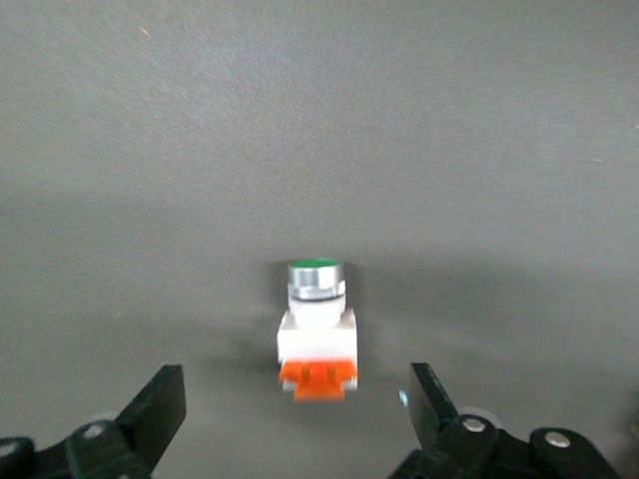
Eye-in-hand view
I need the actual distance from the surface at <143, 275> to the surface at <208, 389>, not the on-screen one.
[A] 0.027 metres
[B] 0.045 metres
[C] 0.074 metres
[C] 0.074 metres
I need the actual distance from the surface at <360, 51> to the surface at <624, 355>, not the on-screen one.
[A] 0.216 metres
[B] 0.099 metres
[A] 0.216 metres
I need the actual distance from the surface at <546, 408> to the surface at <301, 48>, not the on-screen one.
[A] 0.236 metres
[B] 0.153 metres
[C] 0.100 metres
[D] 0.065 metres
[A] 0.236 metres
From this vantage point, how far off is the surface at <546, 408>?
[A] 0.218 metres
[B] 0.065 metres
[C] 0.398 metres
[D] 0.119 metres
[A] 0.218 metres
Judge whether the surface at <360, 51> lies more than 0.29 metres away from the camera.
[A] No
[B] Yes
[A] No
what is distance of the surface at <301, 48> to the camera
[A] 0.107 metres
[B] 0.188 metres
[B] 0.188 metres
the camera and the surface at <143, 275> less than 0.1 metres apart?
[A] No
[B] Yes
[A] No
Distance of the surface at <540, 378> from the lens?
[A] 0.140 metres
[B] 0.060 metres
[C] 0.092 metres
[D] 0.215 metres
[D] 0.215 metres
